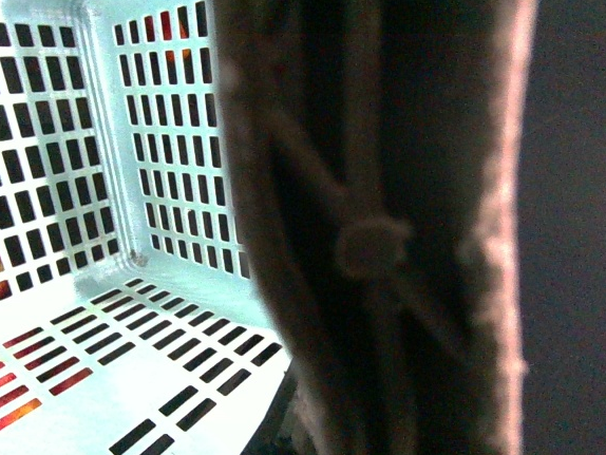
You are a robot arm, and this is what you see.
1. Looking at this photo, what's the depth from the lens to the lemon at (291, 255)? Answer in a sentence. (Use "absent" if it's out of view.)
absent
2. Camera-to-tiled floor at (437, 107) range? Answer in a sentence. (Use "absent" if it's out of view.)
absent
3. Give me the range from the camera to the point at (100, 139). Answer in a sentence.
The point at (100, 139) appears at a camera distance of 30.0 centimeters.
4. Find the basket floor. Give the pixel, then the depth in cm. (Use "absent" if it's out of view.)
(173, 379), 23.6 centimeters
